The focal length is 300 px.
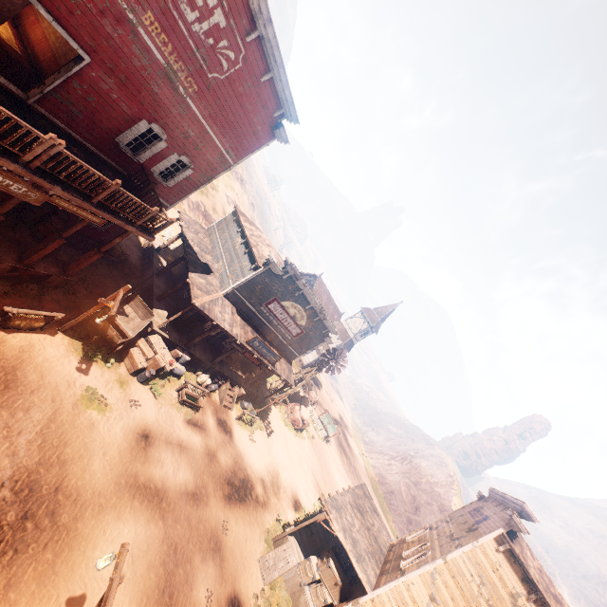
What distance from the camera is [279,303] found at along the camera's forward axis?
2072cm

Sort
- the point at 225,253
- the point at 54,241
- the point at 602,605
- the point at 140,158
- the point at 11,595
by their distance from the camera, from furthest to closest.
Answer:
the point at 602,605 → the point at 225,253 → the point at 140,158 → the point at 54,241 → the point at 11,595

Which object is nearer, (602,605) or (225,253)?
(225,253)

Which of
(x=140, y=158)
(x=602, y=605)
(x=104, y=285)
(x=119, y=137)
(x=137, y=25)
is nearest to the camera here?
(x=137, y=25)

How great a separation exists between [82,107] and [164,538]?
15.4 m

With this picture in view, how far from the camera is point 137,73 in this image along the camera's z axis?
10.0m

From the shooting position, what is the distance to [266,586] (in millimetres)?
14805

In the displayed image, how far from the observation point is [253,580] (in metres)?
14.2

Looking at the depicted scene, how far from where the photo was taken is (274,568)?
609 inches

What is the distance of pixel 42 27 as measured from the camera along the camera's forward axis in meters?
11.1

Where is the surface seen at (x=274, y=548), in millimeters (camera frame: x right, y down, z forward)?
(-1617, 13708, 16969)

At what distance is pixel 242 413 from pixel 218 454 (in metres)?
5.25

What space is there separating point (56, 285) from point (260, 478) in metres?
15.9

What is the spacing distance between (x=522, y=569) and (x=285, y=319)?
57.6ft

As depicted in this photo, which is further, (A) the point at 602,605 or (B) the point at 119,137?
(A) the point at 602,605

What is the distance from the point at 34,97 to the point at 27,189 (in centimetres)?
331

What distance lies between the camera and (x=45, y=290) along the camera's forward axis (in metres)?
12.4

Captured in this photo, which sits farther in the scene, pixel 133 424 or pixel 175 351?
pixel 175 351

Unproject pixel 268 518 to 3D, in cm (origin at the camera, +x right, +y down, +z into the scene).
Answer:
(-206, 1281, 1809)

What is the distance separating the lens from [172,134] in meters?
12.5

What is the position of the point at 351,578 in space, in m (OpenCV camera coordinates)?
(3.05, 17.49, 19.33)

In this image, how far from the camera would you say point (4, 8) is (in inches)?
282

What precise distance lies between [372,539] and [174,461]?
14.9 m
